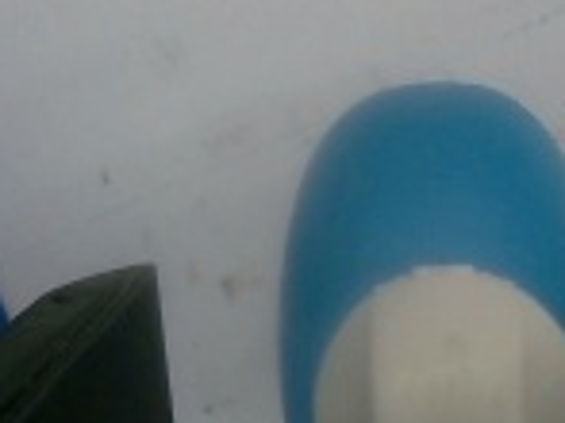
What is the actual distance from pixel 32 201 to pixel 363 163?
0.207 metres

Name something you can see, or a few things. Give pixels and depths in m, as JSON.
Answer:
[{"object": "bottle", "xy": [447, 332], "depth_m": 0.094}]

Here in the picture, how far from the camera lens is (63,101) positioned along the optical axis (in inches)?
12.29

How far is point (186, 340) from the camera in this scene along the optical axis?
0.298m

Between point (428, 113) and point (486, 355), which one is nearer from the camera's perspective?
point (486, 355)

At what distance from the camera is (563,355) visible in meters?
0.093

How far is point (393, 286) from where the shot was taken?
0.103m

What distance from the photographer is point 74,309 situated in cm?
9.0

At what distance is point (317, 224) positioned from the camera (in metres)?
0.129

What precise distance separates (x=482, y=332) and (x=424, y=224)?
24 mm

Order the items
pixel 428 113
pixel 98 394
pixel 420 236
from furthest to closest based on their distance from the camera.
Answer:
pixel 428 113, pixel 420 236, pixel 98 394

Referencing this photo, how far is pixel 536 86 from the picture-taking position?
0.919 feet

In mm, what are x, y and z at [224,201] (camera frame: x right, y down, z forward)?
(-19, -3, 298)

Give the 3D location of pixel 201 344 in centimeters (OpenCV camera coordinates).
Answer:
(-2.7, 4.6, 29.7)

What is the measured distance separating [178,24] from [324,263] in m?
0.202

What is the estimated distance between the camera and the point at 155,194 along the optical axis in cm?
30.3

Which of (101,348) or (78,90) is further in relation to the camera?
(78,90)

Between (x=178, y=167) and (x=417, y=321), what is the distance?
21.4cm
